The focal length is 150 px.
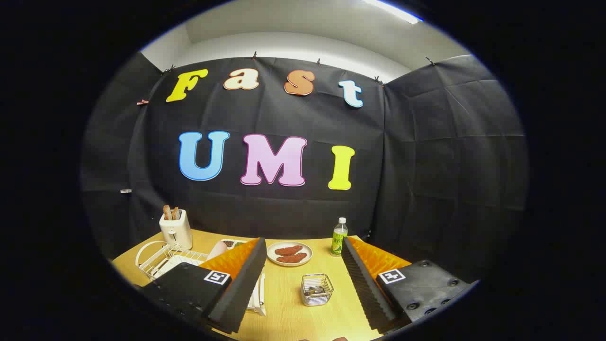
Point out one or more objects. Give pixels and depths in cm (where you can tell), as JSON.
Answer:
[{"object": "basket", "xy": [316, 290], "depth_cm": 33.7}, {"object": "dish rack", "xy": [163, 261]}]

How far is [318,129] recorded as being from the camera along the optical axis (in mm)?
863

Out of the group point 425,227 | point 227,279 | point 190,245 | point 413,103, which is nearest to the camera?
point 227,279

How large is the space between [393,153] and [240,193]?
99.9 cm

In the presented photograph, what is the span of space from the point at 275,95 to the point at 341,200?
826 millimetres

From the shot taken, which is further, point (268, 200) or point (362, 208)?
point (362, 208)

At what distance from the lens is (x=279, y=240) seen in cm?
72.5

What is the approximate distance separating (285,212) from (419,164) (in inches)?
33.91

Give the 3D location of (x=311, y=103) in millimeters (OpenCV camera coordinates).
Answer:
(26, -513, 847)

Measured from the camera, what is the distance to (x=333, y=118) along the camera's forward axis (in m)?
0.887

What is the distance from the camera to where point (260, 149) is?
77.6 centimetres

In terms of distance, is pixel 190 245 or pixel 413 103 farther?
pixel 413 103

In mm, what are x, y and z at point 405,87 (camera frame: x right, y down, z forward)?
(724, -755, 781)

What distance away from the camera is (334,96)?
0.886 m

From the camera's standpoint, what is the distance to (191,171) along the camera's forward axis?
0.675m

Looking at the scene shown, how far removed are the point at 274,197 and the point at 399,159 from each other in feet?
2.724

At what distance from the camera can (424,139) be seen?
2.342 ft

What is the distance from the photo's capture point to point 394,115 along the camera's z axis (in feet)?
2.993
